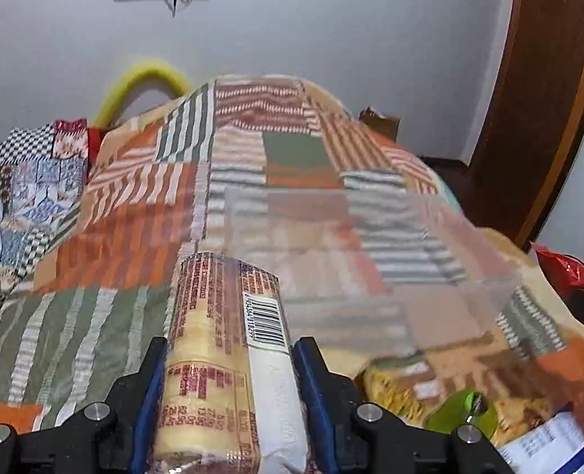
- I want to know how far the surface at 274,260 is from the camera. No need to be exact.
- roughly 0.36 m
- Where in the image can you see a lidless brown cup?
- lidless brown cup not found
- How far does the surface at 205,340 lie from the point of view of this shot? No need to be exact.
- roughly 0.10 m
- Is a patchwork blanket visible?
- yes
